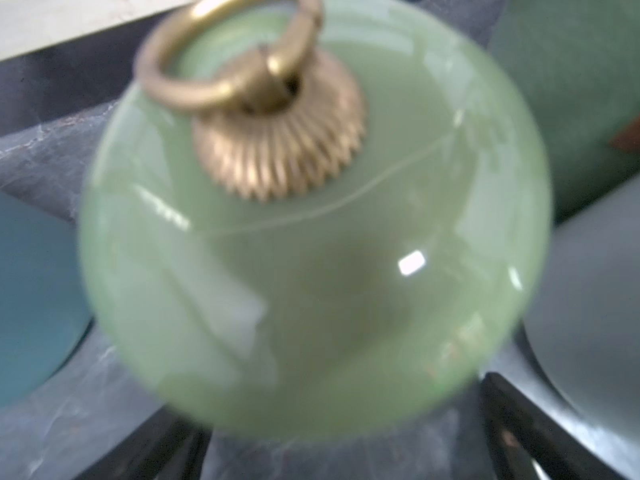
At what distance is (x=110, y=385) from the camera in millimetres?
113

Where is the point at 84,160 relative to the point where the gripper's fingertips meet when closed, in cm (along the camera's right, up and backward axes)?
(-13.1, 8.9, -5.7)

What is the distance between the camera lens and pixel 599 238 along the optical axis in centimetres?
6.4

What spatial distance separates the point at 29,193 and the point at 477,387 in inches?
8.81

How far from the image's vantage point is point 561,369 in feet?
0.253

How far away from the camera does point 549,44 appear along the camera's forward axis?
0.060 metres

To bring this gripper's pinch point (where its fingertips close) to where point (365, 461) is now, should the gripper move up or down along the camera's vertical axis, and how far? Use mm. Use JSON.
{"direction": "down", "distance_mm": 22}

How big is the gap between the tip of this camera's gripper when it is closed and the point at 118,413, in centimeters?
8.6

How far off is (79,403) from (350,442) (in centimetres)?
10.5

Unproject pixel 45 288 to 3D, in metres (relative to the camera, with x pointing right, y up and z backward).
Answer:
(-0.093, -0.015, -0.100)

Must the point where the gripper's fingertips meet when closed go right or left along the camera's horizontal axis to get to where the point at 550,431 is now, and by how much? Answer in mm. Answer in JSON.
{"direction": "right", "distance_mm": 47}

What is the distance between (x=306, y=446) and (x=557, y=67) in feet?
0.425

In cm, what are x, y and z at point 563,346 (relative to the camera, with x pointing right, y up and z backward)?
(7.3, -3.0, -7.6)

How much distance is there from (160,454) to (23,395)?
0.258 feet

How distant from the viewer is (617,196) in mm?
65

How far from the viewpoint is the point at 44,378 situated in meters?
0.113

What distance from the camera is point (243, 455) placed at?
9.9 cm

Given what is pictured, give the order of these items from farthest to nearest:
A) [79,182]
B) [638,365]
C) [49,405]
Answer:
[79,182], [49,405], [638,365]

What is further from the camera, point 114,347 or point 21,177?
point 21,177

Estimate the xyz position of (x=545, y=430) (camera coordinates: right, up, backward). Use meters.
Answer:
(0.054, -0.042, -0.060)

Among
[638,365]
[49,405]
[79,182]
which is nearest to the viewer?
[638,365]

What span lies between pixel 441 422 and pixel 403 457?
0.058 feet

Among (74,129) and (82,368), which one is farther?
(74,129)

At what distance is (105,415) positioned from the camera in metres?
0.110

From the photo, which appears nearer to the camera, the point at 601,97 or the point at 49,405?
the point at 601,97

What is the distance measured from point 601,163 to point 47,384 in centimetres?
20.4

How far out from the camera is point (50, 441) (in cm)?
10.9
